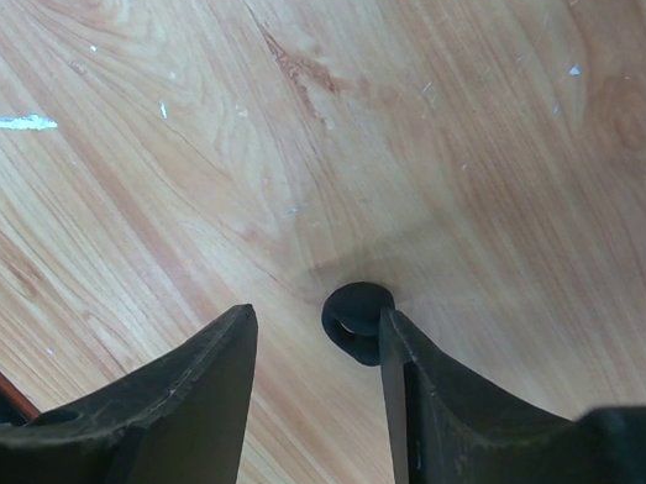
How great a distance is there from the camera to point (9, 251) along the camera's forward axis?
201 millimetres

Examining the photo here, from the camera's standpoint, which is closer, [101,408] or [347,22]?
[101,408]

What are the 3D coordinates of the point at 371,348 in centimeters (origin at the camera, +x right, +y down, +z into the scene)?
(1.5, 3.3, 16.5)

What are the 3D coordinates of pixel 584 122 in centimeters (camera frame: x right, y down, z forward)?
(6.0, -2.7, 12.0)

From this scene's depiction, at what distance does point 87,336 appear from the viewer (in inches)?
8.34

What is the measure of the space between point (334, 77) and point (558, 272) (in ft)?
0.255

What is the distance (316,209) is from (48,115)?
0.290 feet

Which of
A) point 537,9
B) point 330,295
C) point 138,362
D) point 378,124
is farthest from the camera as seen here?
point 138,362

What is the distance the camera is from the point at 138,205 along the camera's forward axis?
6.76 inches

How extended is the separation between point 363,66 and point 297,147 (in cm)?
2.9

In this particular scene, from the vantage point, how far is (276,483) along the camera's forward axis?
222mm

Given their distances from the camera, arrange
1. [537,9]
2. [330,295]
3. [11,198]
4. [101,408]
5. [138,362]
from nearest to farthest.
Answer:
[101,408], [537,9], [330,295], [11,198], [138,362]

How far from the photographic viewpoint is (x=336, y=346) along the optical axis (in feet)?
0.575

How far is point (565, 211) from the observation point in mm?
131

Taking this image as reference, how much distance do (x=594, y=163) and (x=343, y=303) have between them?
3.08 inches

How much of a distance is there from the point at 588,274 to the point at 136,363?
166 millimetres

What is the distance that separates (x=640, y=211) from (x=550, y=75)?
4.0 cm

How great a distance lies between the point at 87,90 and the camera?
0.515 feet

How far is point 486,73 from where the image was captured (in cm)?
12.1

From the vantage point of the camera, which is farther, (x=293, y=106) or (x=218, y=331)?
(x=293, y=106)

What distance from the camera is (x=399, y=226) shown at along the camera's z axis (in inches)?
5.78

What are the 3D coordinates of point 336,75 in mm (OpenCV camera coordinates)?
(3, -41, 133)

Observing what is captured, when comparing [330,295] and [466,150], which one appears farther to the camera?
[330,295]
